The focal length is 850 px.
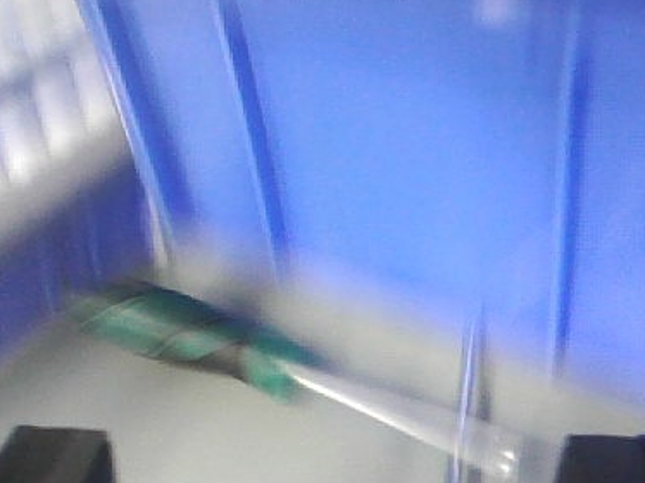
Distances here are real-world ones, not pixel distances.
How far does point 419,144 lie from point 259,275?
137 mm

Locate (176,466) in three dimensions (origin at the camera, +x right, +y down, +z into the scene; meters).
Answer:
(-0.061, 0.095, 0.360)

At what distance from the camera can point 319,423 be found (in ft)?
1.209

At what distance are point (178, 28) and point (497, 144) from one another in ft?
0.456

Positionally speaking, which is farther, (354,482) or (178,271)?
(178,271)

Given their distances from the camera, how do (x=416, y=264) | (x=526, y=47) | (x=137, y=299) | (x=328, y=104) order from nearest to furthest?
(x=526, y=47) < (x=328, y=104) < (x=416, y=264) < (x=137, y=299)

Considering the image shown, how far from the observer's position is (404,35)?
0.279 m

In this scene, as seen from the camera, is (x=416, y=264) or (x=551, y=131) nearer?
(x=551, y=131)

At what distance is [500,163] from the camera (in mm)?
290

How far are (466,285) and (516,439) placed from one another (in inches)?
2.64

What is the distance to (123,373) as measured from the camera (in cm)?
41.1

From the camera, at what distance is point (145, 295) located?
424mm

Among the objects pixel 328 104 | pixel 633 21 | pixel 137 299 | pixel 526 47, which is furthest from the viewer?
pixel 137 299

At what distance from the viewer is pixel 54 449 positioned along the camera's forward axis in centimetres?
10.2

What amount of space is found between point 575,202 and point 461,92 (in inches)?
2.07

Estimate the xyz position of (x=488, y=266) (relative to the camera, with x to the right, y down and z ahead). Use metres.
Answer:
(0.064, 0.010, 0.324)

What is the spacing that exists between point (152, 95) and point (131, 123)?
26 millimetres

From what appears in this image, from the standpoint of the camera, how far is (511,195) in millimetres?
296

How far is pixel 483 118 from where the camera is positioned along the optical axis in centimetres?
28.2

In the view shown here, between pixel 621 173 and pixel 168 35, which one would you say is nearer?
pixel 621 173

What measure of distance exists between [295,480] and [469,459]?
0.233ft

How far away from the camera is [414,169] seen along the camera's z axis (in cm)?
31.7

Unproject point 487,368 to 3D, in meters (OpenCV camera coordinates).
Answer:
(0.069, 0.053, 0.356)
